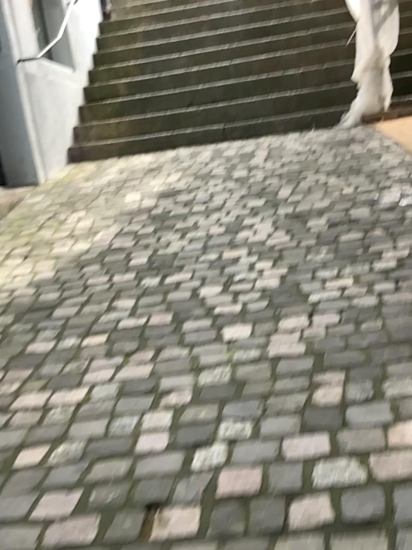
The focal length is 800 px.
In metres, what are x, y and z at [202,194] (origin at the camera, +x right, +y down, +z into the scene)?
(-0.02, -0.43, 4.32)

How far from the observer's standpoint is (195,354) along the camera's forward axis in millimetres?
2217

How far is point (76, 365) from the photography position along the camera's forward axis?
2306 mm

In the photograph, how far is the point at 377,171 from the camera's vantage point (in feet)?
13.0

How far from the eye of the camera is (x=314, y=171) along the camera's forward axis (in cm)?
425

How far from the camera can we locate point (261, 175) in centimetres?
444

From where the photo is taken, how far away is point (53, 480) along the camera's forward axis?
1.69 m

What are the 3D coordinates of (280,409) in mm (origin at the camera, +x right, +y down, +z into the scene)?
(168, 306, 1786)

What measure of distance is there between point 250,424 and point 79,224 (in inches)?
101

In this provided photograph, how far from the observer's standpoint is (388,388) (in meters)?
1.80

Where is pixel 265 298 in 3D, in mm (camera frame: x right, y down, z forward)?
(192, 76, 2562)

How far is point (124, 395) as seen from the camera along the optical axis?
2.05 meters

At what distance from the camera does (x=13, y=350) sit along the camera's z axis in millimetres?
2509

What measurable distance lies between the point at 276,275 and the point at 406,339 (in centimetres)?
78
